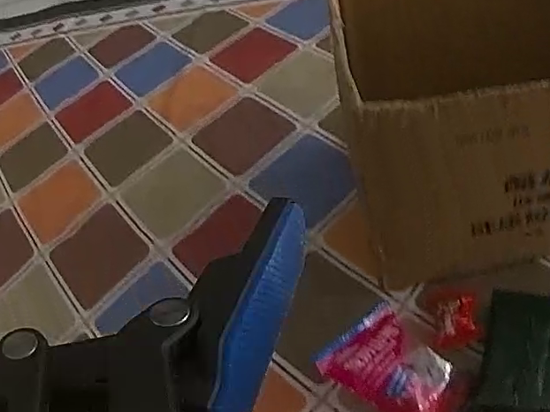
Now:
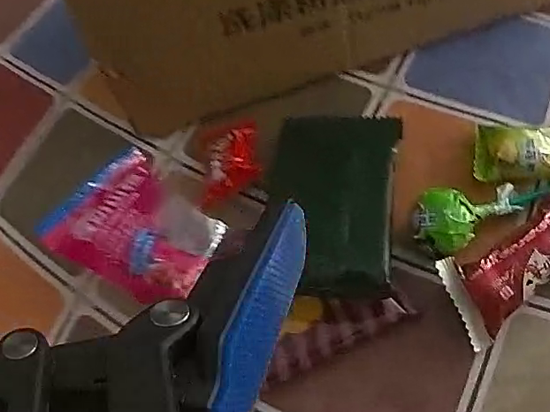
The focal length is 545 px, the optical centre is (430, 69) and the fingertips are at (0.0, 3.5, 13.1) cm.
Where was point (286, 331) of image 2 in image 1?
out of view
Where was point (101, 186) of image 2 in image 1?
[365, 331]
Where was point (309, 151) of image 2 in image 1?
[516, 320]
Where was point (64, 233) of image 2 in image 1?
[335, 364]
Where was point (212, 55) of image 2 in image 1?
[457, 245]
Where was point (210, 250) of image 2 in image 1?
[444, 384]
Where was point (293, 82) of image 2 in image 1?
[503, 262]
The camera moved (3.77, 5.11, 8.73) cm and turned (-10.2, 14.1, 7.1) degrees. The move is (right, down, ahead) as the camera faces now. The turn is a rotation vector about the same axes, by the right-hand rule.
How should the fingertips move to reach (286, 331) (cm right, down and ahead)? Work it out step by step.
Same point in image 1: out of view, so can't triangulate
Estimated depth ≈ 16.5 cm
Right of the camera ≈ -4.9 cm
Down from the camera ≈ 8.9 cm
Offset = (right, down, depth) - fingertips = (-4.9, 8.9, 16.5) - (0.0, 3.5, 13.1) = (-4.9, 5.4, 3.4) cm
If I closed now, would that point be between the fingertips? no
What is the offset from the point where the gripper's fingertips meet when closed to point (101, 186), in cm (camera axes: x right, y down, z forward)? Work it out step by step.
Same point in image 1: (365, 331)
Lens distortion: too large to triangulate
Estimated depth ≈ 16.9 cm
Right of the camera ≈ -12.0 cm
Down from the camera ≈ 4.2 cm
Offset = (right, down, depth) - fingertips = (-12.0, 4.2, 16.9) - (0.0, 3.5, 13.1) = (-12.0, 0.7, 3.8) cm
If I closed now, would that point be between the fingertips? no
